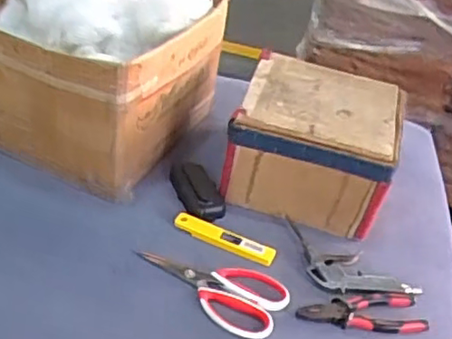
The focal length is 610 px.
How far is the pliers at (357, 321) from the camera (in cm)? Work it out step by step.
Edges: (300, 319), (424, 319)
Actual size parallel to the image plane ≈ 14.6 cm
Size in the image = 424 - 300 = 124 px
Depth = focal length · actual size / size in the image = 610 · 14.6 / 124 = 71.8 cm
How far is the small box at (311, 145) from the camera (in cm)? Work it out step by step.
Edges: (228, 123), (396, 169)
Actual size parallel to the image plane ≈ 24.5 cm
Size in the image = √((396 - 228)² + (169 - 123)²) = 174 px
Depth = focal length · actual size / size in the image = 610 · 24.5 / 174 = 85.9 cm
